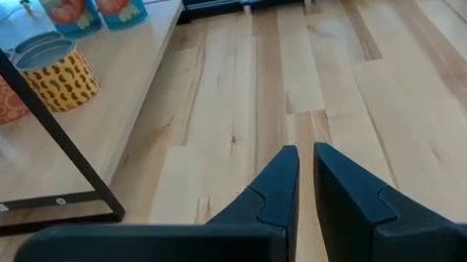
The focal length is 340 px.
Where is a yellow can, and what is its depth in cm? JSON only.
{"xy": [53, 68], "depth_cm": 34.9}
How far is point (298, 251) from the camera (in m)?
0.262
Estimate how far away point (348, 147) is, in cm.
33.5
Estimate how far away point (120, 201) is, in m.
0.324
